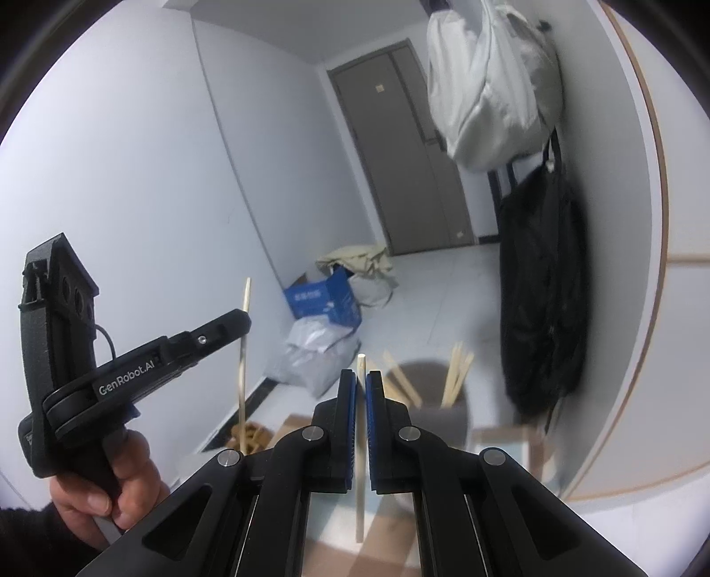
Which is the closer of the two, point (185, 142) or point (562, 335)? Answer in a sentence. -> It looks like point (562, 335) is nearer.
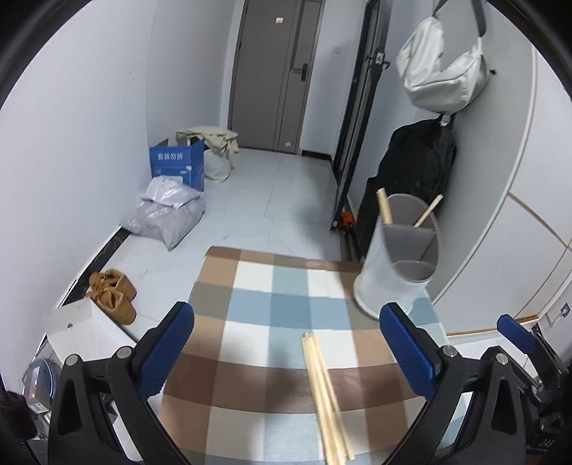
Which is the closer of the two, point (208, 102) or point (324, 221)? Answer in a sentence. -> It looks like point (324, 221) is nearer.
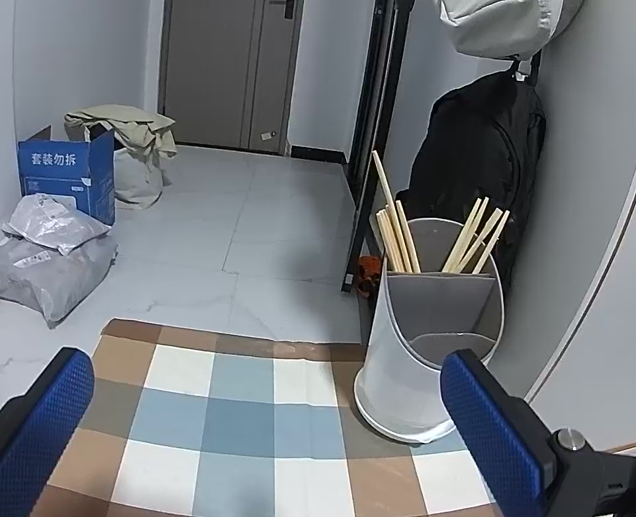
Which is the closer of the two, point (321, 306) or point (106, 316)? Answer in a sentence. -> It looks like point (106, 316) is nearer.
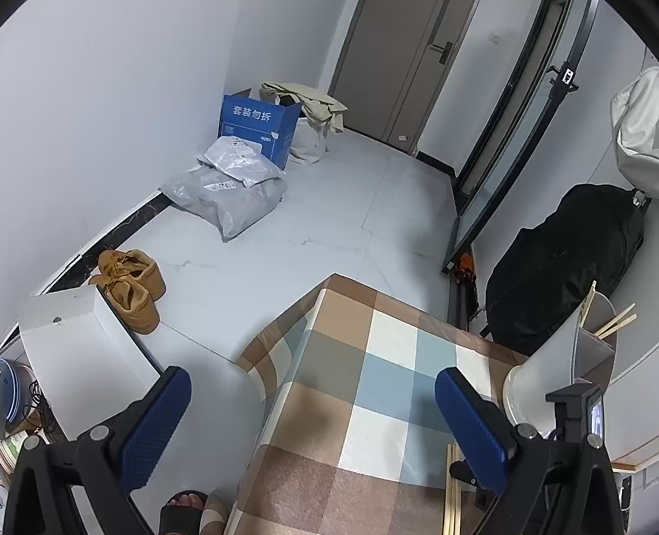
Which is the closer of the two, point (332, 183) or point (163, 107)? Answer in a sentence. -> It looks like point (163, 107) is nearer.
